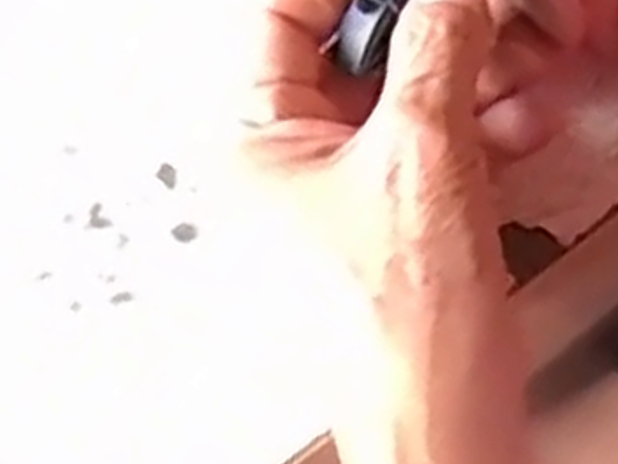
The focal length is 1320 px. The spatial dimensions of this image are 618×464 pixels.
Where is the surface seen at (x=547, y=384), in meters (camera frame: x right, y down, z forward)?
(0.105, 0.068, 0.582)

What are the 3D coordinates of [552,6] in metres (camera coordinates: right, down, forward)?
(0.070, -0.065, 0.374)

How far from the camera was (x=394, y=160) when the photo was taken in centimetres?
31.1

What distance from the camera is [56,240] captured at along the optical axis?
415mm

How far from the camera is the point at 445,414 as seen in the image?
305 mm

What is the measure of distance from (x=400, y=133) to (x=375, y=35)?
5.4 cm

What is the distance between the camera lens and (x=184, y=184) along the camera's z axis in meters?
0.42

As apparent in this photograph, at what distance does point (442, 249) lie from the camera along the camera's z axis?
307 mm

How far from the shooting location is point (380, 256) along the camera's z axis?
30.8cm

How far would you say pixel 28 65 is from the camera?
1.442ft

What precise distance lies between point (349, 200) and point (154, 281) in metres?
0.11

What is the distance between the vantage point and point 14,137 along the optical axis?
43.0cm

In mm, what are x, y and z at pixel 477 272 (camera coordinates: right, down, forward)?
(39, 10, 308)

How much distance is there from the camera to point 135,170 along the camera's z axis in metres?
0.42
